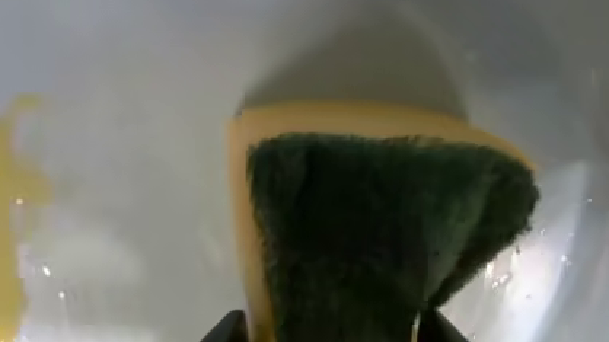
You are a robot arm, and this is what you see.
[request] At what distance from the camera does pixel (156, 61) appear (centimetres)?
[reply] 9.1 centimetres
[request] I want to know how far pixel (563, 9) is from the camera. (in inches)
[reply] 3.9 inches
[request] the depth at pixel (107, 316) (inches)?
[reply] 4.0 inches
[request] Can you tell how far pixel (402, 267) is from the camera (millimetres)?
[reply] 76 millimetres
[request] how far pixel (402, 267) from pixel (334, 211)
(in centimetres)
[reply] 1.5 centimetres
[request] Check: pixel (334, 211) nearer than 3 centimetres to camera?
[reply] no
